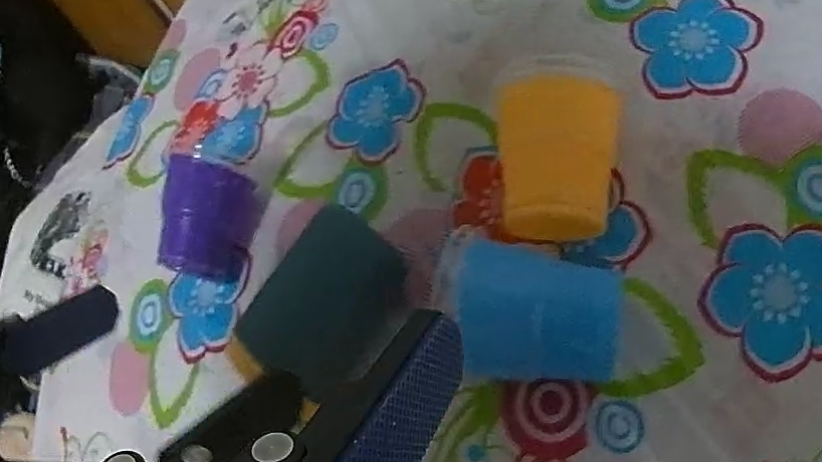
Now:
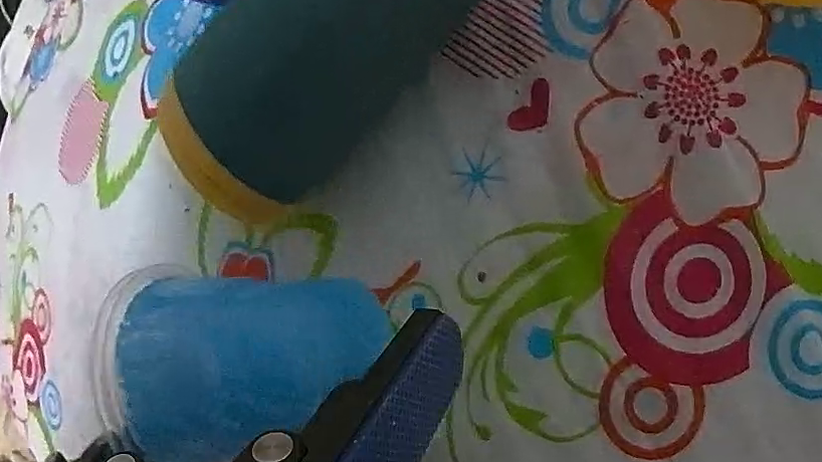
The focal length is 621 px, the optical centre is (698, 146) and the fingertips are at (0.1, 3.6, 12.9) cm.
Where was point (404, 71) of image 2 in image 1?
[370, 318]
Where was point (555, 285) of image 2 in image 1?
[476, 420]
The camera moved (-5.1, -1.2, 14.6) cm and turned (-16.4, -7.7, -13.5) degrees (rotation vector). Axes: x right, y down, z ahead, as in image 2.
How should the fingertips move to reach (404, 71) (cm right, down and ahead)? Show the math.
In image 1: (370, 318)
Lens distortion: too large to triangulate
Depth by eye ~ 16.8 cm
Right of the camera ~ -8.7 cm
Down from the camera ~ -2.2 cm
From the fingertips = (right, down, depth) - fingertips = (-8.7, -2.2, 16.8) - (0.1, 3.6, 12.9) = (-8.8, -5.8, 3.9) cm
Between the fingers? no
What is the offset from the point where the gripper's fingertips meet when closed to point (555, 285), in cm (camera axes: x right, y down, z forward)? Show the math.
In image 1: (476, 420)
Lens distortion: too large to triangulate
Depth by eye ~ 17.4 cm
Right of the camera ~ -4.2 cm
Down from the camera ~ 4.1 cm
From the fingertips = (right, down, depth) - fingertips = (-4.2, 4.1, 17.4) - (0.1, 3.6, 12.9) = (-4.3, 0.5, 4.5) cm
Between the fingers? no
